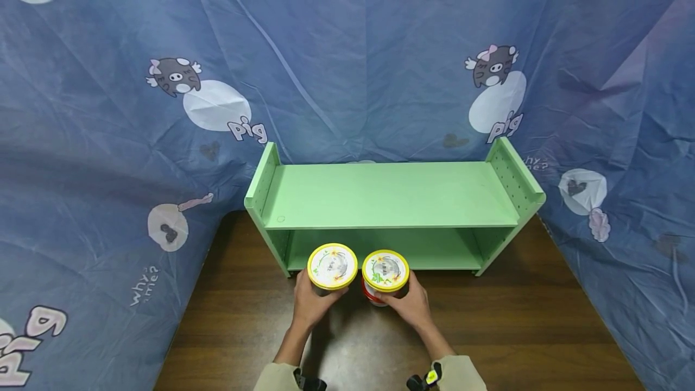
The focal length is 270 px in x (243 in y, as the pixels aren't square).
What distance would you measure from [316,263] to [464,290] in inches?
16.20

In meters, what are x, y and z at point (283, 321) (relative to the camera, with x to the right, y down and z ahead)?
(-0.161, 0.334, 0.657)

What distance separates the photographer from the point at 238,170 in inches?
30.07

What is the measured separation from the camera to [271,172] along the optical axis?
2.004 ft

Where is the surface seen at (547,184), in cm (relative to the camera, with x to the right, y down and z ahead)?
(55.4, -3.6, 76.7)

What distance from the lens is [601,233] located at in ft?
1.949

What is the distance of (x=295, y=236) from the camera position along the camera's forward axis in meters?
0.753

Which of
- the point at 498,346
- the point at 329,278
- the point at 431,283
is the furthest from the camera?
the point at 431,283

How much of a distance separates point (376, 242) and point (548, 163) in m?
0.512

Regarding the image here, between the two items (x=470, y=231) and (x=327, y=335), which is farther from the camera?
(x=470, y=231)

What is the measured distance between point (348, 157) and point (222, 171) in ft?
1.091

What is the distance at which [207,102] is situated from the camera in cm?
57.8

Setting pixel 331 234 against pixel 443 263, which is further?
pixel 331 234

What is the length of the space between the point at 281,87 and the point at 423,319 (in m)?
0.566

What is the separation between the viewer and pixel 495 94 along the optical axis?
0.521 m

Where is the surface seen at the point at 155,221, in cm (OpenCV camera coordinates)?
(-41.8, 6.1, 58.7)

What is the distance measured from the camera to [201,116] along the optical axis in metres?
0.600

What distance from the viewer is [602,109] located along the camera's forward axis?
0.547 meters

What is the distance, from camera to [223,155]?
0.690m

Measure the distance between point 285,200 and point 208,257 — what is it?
39.2 cm

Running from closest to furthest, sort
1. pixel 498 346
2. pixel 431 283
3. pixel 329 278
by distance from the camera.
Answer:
pixel 329 278 < pixel 498 346 < pixel 431 283

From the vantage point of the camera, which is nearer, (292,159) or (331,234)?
(292,159)

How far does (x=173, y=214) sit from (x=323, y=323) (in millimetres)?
460
